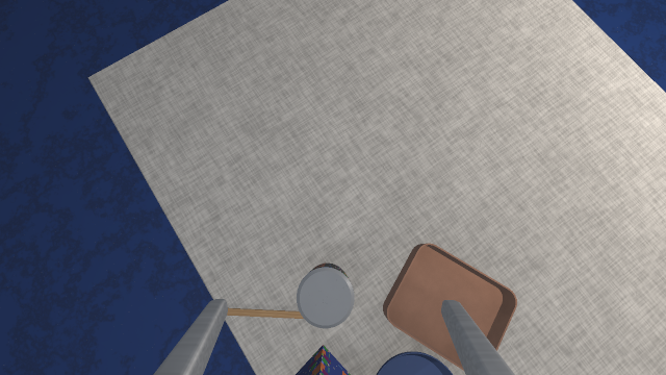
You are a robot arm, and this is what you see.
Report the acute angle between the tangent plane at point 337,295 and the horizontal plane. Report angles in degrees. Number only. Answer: 0
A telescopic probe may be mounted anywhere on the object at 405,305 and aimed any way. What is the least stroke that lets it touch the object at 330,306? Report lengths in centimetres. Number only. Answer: 6
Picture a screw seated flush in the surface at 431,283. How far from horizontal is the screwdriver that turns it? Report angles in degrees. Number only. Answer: 90
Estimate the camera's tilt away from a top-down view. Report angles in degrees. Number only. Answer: 12
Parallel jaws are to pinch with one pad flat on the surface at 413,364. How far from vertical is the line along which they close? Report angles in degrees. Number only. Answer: 0
